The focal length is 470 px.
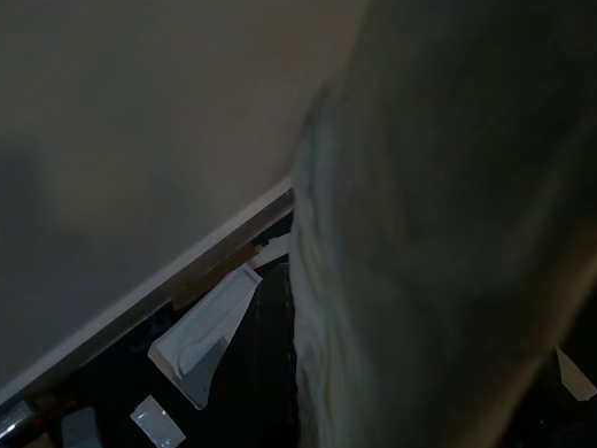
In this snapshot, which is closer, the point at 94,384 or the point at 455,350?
the point at 455,350

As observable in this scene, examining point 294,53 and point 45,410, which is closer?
point 294,53

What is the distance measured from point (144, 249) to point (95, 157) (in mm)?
189

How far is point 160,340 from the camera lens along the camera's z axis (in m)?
0.604

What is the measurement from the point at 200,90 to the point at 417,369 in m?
0.296

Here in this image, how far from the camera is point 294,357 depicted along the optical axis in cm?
7.5

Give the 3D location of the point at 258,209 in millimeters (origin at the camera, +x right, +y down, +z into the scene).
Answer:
(-50, -19, 603)

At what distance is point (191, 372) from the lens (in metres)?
0.598

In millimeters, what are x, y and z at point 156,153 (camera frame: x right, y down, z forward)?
(-108, -54, 353)

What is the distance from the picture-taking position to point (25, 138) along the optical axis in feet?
0.851

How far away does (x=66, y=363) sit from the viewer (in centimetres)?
54.4

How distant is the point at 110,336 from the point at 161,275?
0.108 meters

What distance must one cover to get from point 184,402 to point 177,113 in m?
0.412

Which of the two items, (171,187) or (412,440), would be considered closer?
(412,440)

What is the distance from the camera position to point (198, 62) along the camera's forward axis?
30.6 cm

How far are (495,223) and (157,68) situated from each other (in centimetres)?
25.4

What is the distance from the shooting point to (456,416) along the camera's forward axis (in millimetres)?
71

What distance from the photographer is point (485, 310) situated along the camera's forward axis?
7.7 cm

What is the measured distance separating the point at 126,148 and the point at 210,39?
0.095 m

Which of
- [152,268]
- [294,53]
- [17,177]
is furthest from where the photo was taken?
[152,268]

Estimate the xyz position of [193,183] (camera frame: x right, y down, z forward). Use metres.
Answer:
(-0.098, -0.038, 0.436)

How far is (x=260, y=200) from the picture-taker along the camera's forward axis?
1.968 ft

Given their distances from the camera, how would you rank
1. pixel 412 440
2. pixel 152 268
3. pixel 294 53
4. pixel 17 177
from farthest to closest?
pixel 152 268, pixel 294 53, pixel 17 177, pixel 412 440
